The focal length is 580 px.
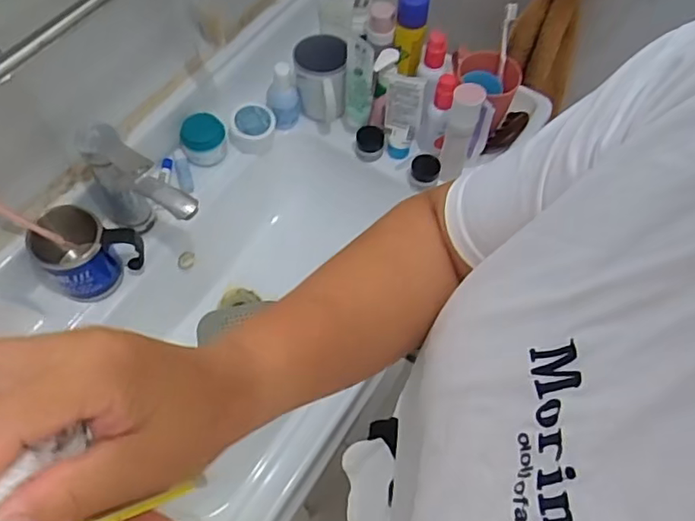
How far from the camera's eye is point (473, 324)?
0.314 m

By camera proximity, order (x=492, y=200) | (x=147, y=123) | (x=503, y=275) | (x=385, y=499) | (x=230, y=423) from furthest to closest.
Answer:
1. (x=147, y=123)
2. (x=385, y=499)
3. (x=492, y=200)
4. (x=503, y=275)
5. (x=230, y=423)

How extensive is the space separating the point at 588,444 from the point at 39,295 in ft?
2.356

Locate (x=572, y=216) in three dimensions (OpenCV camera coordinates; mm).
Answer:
(111, -22, 285)

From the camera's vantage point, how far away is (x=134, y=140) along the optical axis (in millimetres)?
814

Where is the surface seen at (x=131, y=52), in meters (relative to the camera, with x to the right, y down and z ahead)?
(-0.294, -0.284, 0.786)

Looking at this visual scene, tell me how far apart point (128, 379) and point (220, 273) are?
67.0 cm

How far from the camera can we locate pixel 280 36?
36.13 inches

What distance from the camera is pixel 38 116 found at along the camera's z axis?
2.253 ft

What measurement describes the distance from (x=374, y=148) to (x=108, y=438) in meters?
0.693

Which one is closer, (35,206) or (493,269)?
(493,269)

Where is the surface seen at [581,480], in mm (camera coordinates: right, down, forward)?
(91, 86, 226)

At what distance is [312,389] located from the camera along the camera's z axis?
0.311 meters

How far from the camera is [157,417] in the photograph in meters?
0.228

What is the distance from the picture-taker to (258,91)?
2.956 ft

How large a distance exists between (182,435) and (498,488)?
0.140 metres

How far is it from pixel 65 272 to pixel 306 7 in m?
0.557

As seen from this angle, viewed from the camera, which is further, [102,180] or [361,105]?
[361,105]

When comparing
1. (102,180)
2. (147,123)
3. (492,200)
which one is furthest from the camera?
(147,123)

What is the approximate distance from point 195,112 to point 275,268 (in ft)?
0.855

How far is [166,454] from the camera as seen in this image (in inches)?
9.16

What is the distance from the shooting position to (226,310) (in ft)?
2.896

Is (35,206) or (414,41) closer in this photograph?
(35,206)
